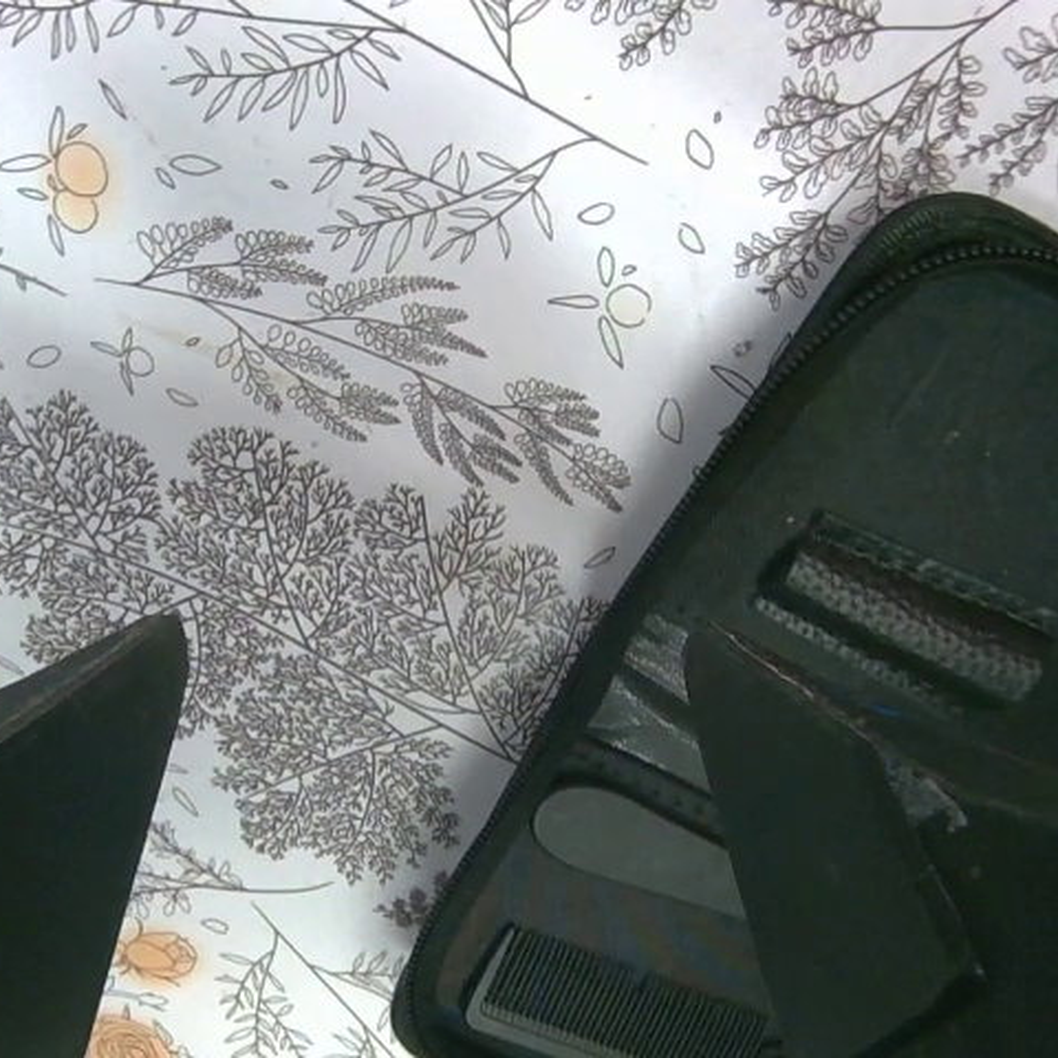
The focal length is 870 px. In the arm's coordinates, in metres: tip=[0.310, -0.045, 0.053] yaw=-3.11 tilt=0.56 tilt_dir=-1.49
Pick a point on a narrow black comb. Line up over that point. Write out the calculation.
Narrow black comb: pixel (552, 997)
Going straight down, the gripper lands at: (443, 567)
Offset right in the image ~ 0.025 m
Offset up in the image ~ -0.097 m
Image right, in the arm's axes = (cos(yaw), sin(yaw)) = (cos(-3.11), sin(-3.11)) = (-1.000, -0.032)
Image up, in the arm's axes = (-sin(yaw), cos(yaw)) = (0.032, -1.000)
Move = offset right * image right + offset up * image up = 0.025 * (-1.000, -0.032) + (-0.097) * (0.032, -1.000) = (-0.028, 0.096) m
New position = tip + move = (0.310, -0.045) + (-0.028, 0.096) = (0.282, 0.051) m
Distance to move = sqrt((-0.028)**2 + 0.096**2) = 0.100 m
Lined up to begin with (within 0.02 m)? 0.100 >= 0.02, so no
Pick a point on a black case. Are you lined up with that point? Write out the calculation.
Black case: pixel (884, 644)
Going straight down, the gripper lands at: (443, 567)
Offset right in the image ~ 0.089 m
Offset up in the image ~ -0.010 m
Image right, in the arm's axes = (cos(yaw), sin(yaw)) = (cos(-3.11), sin(-3.11)) = (-1.000, -0.032)
Image up, in the arm's axes = (-sin(yaw), cos(yaw)) = (0.032, -1.000)
Move = offset right * image right + offset up * image up = 0.089 * (-1.000, -0.032) + (-0.010) * (0.032, -1.000) = (-0.089, 0.007) m
New position = tip + move = (0.310, -0.045) + (-0.089, 0.007) = (0.221, -0.038) m
Distance to move = sqrt((-0.089)**2 + 0.007**2) = 0.089 m
Lined up (within 0.02 m)? 0.089 >= 0.02, so no
